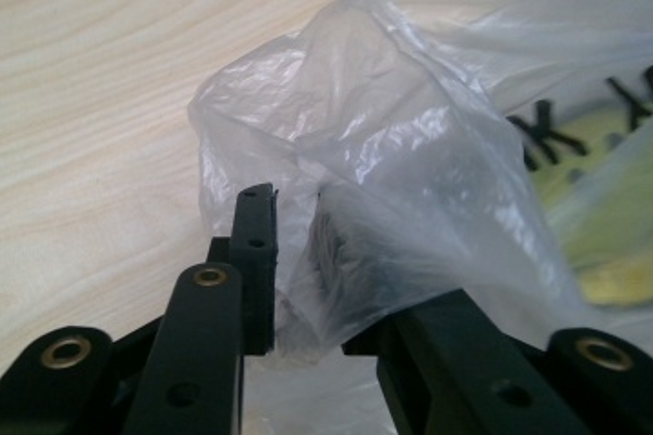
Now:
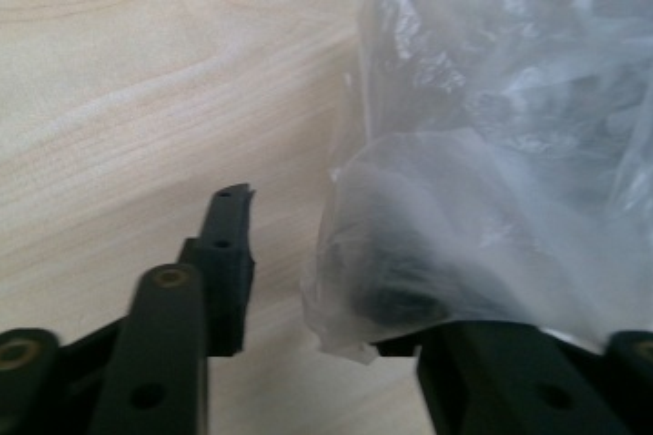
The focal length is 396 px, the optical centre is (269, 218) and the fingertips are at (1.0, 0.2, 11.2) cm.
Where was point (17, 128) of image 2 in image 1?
[28, 304]
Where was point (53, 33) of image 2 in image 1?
[57, 238]
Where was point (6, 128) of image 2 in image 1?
[20, 305]
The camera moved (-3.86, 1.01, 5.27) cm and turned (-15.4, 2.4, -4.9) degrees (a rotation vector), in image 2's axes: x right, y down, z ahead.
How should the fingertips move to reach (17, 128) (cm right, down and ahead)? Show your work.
Match in image 1: (28, 304)
Lens distortion: small
Corrected for the turn = (28, 304) rotated by (15.4, -2.4, 4.9) degrees = (6, 175)
Shift in y = 175 − 128 = 47 px
Pixels from centre = 175 − 218 = -43 px
Depth = (focal length × move down − pixels from centre × move ahead) / shift = (396 × 1.01 − (-43) × 5.27) / 47 = (399.96 − (-226.61)) / 47 = 626.57 / 47 = 13.3 cm
Right of the camera ≈ -8.6 cm
Down from the camera ≈ -3.1 cm
From the fingertips = (right, down, depth) − fingertips = (-8.6, -3.1, 13.3) − (1.0, 0.2, 11.2) = (-9.6, -3.3, 2.1) cm
Would closing now pinch that exact spot? no
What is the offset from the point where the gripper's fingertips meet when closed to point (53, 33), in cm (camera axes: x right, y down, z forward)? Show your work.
Match in image 1: (57, 238)
Lens distortion: small
Corrected for the turn = (57, 238) rotated by (15.4, -2.4, 4.9) degrees = (32, 109)
Shift in y = 109 − 33 = 76 px
Pixels from centre = 109 − 218 = -109 px
Depth = (focal length × move down − pixels from centre × move ahead) / shift = (396 × 1.01 − (-109) × 5.27) / 76 = (399.96 − (-574.43)) / 76 = 974.39 / 76 = 12.8 cm
Right of the camera = (x − centre x) × depth / focal length = (53 − 269) × 12.8 / 396 = -7.0 cm
Down from the camera = (y − centre y) × depth / focal length = (33 − 218) × 12.8 / 396 = -6.0 cm
From the fingertips = (right, down, depth) − fingertips = (-7.0, -6.0, 12.8) − (1.0, 0.2, 11.2) = (-8.0, -6.2, 1.6) cm
Would closing now pinch that exact spot? no
